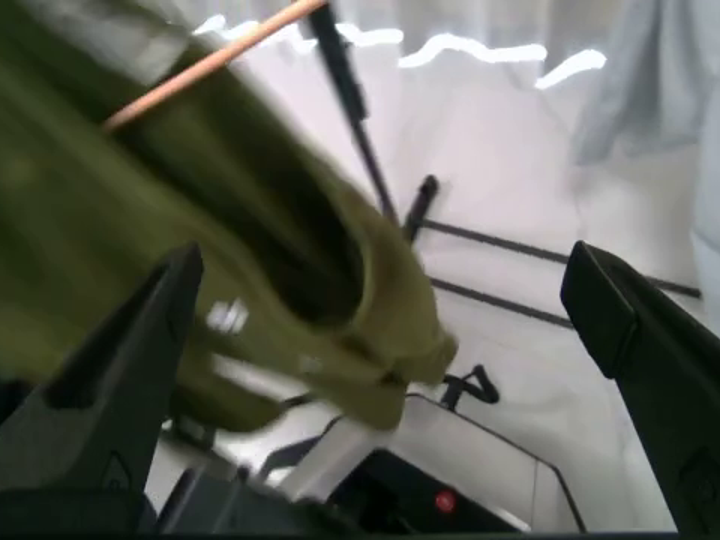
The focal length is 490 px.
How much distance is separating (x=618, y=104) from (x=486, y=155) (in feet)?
1.843

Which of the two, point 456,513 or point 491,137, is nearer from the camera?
point 456,513

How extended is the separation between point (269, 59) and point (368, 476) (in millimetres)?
1378

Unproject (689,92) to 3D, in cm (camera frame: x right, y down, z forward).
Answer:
(40.6, -21.9, 59.6)

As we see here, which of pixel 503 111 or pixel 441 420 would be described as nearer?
pixel 441 420

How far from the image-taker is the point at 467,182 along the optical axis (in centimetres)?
124.4

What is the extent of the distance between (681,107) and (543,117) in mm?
670

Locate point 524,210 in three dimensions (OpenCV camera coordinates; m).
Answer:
(0.396, -0.144, 1.172)

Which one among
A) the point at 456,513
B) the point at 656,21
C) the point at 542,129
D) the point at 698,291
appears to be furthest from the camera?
the point at 542,129

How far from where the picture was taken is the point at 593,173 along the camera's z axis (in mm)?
1167

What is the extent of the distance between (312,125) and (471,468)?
1.078 meters

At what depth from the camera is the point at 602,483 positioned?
907mm

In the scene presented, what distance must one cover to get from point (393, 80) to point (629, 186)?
0.719 metres

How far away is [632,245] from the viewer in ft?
3.507

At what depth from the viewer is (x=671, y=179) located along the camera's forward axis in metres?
1.108

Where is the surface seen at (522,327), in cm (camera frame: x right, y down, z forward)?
(35.4, 12.5, 105.8)

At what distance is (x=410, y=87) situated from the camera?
1415 mm

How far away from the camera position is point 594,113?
0.730 meters

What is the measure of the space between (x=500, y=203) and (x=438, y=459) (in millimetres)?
680

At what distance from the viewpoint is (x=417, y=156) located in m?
1.313

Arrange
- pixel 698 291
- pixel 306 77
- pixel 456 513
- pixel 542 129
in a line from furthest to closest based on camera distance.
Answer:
pixel 306 77 → pixel 542 129 → pixel 698 291 → pixel 456 513

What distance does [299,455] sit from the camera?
0.848 metres

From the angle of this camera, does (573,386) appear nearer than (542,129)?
Yes
